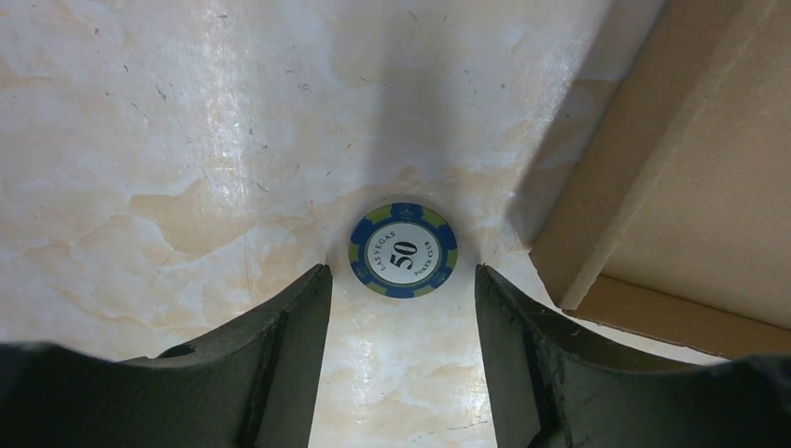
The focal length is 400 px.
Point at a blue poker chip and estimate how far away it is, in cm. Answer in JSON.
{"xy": [402, 245], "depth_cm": 14.8}
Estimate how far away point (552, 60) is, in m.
0.12
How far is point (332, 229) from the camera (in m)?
0.15
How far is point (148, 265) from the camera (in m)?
0.15
